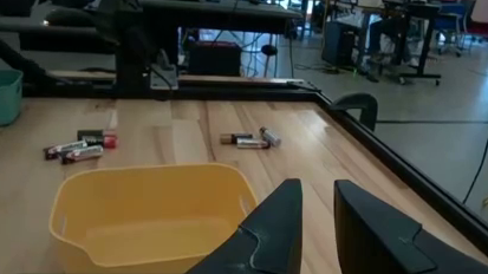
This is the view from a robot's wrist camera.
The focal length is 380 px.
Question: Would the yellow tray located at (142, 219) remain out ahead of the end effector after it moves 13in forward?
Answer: no

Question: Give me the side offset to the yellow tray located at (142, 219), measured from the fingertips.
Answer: Measured sideways from the fingers, the position of the yellow tray located at (142, 219) is 143mm left.

